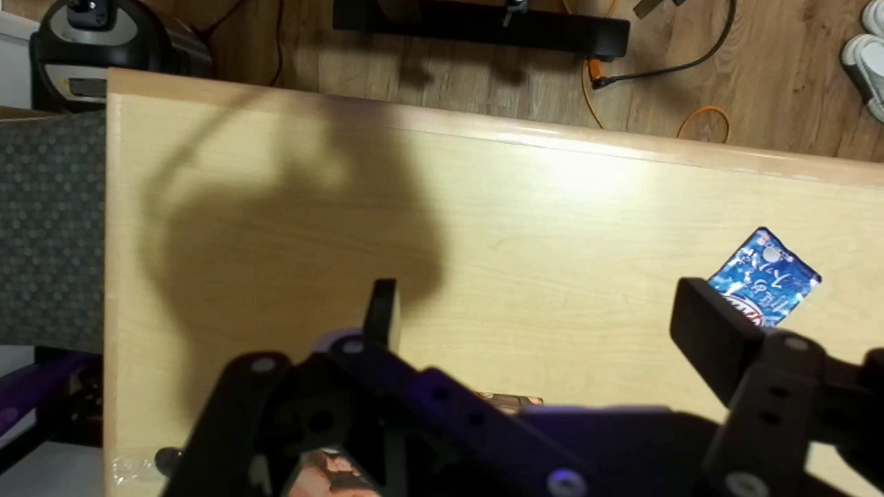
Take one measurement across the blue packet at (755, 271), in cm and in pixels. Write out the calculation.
Actual size ≈ 8.7 cm
Edge pixels: (735, 251), (794, 308)
Apparent size = sqrt((794 - 735)^2 + (308 - 251)^2) = 82 px
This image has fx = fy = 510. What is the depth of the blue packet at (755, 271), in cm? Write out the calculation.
Distance = focal length * actual size / apparent size = 510 * 8.7 / 82 = 54.1 cm
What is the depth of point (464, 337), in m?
0.539
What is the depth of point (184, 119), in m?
0.515
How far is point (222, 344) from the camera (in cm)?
55.3
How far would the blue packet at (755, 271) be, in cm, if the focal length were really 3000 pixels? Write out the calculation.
Distance = focal length * actual size / apparent size = 3000 * 8.7 / 82 = 318.3 cm
